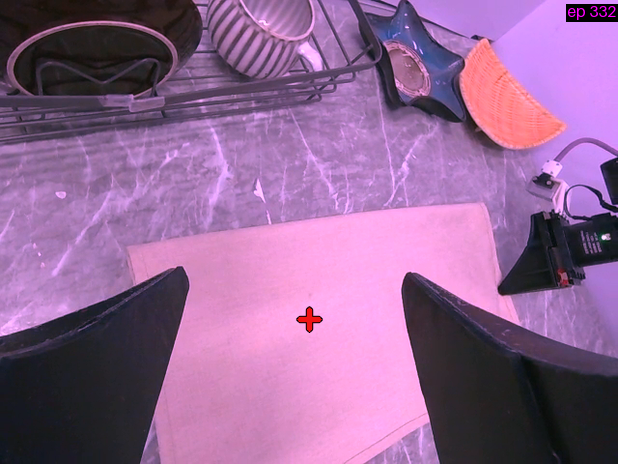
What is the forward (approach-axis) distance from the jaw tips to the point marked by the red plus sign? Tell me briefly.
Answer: Approximately 9.5 centimeters.
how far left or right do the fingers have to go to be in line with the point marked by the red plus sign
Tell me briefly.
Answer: Best guess: 0.6 centimeters to the right.
